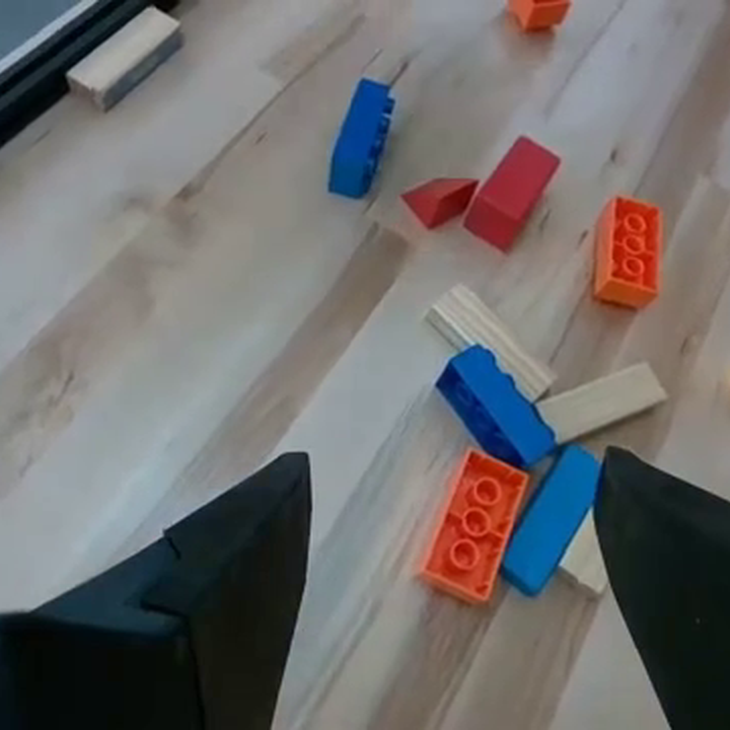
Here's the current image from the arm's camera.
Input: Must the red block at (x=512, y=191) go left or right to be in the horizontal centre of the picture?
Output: left
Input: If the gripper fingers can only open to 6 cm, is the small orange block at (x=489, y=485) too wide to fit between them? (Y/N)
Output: N
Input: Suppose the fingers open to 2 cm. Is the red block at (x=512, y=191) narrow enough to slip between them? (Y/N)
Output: N
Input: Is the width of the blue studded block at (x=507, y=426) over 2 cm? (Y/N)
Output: Y
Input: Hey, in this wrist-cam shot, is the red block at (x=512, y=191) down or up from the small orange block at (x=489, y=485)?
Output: up
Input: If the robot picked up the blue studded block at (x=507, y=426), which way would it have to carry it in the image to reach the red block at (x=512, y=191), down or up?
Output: up
